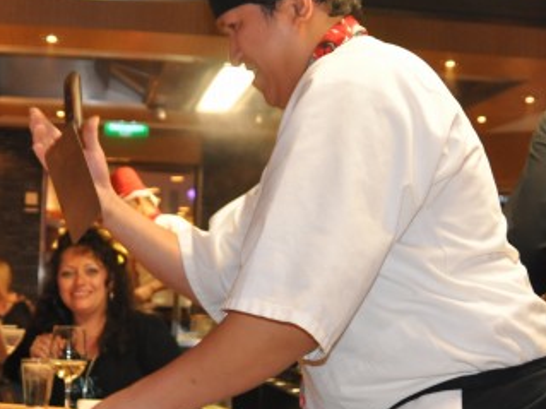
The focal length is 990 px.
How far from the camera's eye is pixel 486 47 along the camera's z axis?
552cm

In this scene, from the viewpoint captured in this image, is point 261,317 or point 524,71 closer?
point 261,317

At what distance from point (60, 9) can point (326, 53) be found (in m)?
4.02

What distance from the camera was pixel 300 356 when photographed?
3.67 ft

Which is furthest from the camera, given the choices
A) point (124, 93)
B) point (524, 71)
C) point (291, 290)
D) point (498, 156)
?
point (498, 156)

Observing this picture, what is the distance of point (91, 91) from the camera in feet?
22.0

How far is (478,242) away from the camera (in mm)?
1262

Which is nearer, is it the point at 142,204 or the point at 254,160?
the point at 142,204

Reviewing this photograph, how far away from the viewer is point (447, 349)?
4.01 ft

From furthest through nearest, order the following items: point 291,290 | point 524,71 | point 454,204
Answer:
point 524,71 → point 454,204 → point 291,290

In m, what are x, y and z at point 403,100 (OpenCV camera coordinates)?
(0.15, -0.12, 1.15)

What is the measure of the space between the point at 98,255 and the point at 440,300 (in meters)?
2.15

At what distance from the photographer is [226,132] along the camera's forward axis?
8941 mm

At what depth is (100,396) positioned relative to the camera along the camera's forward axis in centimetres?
305

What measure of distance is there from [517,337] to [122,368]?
2128 mm

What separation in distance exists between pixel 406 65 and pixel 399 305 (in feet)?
0.95

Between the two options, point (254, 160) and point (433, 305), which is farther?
point (254, 160)

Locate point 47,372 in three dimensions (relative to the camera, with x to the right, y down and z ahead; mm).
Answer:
(-469, 348, 2009)

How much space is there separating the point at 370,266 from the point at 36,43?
4.66 meters

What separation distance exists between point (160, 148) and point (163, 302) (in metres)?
1.88

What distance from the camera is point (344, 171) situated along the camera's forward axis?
3.57 ft

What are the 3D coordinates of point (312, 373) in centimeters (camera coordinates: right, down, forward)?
(5, 23, 131)

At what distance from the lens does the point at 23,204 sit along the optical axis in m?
8.80
